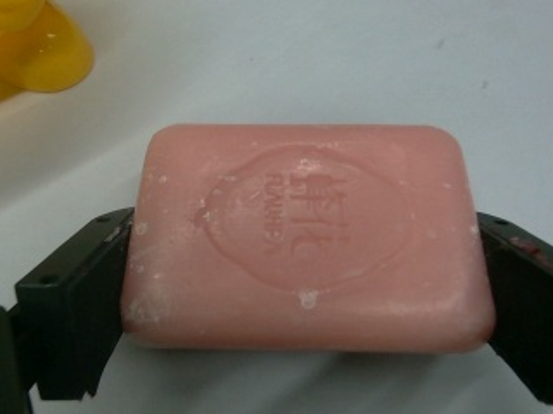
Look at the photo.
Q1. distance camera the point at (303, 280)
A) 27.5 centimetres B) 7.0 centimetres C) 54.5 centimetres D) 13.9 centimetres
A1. B) 7.0 centimetres

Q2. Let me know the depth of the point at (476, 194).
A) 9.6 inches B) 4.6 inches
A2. B) 4.6 inches

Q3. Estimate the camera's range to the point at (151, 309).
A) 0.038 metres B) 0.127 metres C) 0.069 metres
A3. C) 0.069 metres

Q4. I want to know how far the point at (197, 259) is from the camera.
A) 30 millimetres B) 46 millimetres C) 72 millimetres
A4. C) 72 millimetres

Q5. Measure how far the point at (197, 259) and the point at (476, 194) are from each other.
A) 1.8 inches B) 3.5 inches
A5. B) 3.5 inches

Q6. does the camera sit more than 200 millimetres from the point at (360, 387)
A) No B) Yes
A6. A) No

